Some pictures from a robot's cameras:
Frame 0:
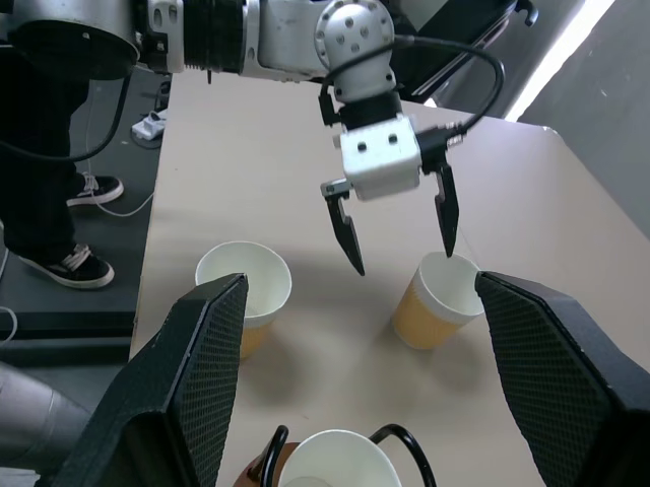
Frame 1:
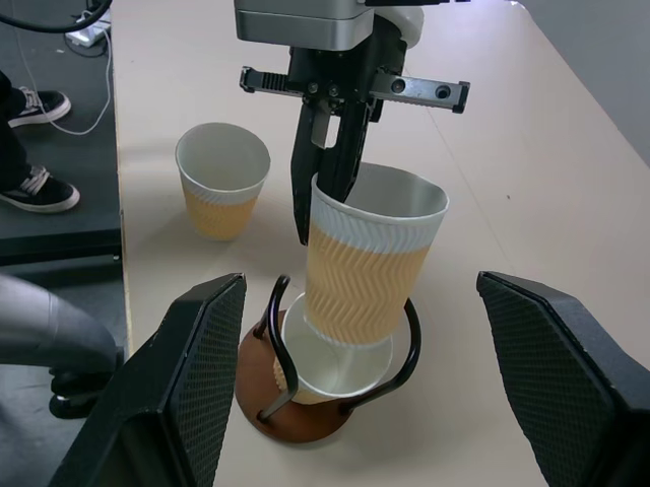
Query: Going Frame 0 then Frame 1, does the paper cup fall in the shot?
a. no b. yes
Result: a. no
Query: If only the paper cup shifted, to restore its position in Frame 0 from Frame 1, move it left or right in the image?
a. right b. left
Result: a. right
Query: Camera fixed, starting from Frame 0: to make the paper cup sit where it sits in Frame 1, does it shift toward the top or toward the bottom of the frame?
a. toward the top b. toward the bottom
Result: a. toward the top
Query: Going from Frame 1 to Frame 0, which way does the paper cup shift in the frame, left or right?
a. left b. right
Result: b. right
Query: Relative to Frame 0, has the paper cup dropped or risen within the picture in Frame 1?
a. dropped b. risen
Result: b. risen
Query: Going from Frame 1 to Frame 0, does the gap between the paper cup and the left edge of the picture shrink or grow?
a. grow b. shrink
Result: a. grow
